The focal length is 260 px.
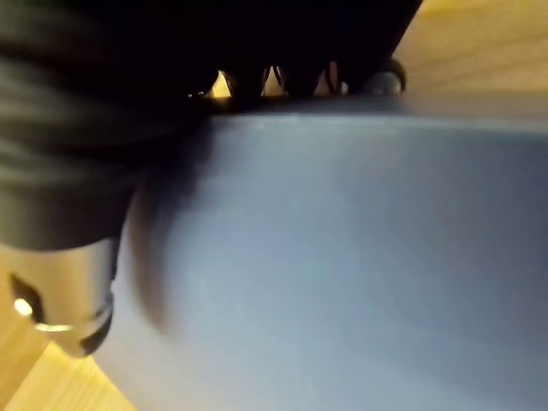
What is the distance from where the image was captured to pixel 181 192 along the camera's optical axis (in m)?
0.067

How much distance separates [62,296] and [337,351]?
8.6 cm

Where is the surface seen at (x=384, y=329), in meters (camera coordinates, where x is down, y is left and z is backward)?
(0.037, -0.039, -0.085)

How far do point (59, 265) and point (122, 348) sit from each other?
0.075 m

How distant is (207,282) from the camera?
73mm

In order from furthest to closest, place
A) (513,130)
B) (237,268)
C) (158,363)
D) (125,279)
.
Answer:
1. (158,363)
2. (125,279)
3. (237,268)
4. (513,130)

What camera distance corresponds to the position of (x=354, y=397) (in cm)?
9.4

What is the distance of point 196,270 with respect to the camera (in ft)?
0.234

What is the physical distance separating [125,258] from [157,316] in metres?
0.032

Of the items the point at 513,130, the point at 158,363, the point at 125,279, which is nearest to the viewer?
the point at 513,130

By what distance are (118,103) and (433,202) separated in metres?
0.069

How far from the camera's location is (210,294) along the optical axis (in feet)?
0.243

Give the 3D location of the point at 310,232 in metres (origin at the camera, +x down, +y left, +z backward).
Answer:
(0.004, -0.011, -0.062)

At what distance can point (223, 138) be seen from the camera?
0.211 feet

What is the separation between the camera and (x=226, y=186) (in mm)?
63

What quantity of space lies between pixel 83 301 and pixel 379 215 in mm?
77

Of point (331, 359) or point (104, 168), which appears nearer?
point (104, 168)

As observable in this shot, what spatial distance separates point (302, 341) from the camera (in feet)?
0.312

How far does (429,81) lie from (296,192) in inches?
5.01

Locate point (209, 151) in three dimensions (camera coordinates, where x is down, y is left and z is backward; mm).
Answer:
(-16, 14, -65)

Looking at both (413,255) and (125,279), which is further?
(125,279)

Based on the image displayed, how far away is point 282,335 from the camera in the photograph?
9.5cm

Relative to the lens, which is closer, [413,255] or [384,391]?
[413,255]
